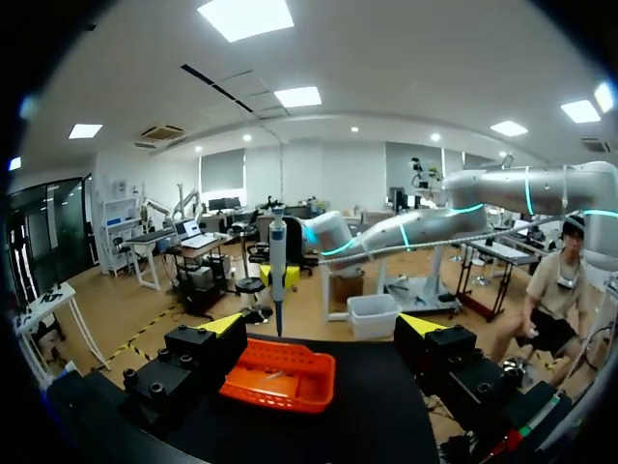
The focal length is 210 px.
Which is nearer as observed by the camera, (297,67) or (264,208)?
(297,67)

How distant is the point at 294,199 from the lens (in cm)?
511.6

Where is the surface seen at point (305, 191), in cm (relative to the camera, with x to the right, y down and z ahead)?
(-33.5, -125.1, 504.2)

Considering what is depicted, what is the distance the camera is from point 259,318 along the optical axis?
1.89m

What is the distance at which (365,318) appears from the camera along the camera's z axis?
4.795 feet

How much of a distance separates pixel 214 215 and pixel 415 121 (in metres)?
5.11

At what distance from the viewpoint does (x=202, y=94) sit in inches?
71.49

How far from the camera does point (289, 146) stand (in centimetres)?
481.0

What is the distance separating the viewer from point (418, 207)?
4.72 meters

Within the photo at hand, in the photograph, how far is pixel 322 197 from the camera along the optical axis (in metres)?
5.06

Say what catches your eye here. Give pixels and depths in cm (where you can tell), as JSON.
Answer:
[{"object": "pipette", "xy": [279, 255], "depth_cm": 29.3}, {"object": "tray", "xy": [281, 382], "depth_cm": 41.8}, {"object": "table", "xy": [376, 417]}]

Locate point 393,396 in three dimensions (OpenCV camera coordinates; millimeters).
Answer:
(174, 363, 355)

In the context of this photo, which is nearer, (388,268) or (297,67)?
(297,67)

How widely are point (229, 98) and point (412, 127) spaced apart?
3.25 m

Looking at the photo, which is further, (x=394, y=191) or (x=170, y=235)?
(x=394, y=191)

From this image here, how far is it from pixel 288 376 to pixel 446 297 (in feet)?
6.79

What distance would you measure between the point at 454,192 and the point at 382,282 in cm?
147.7

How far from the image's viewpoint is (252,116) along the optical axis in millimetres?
3022
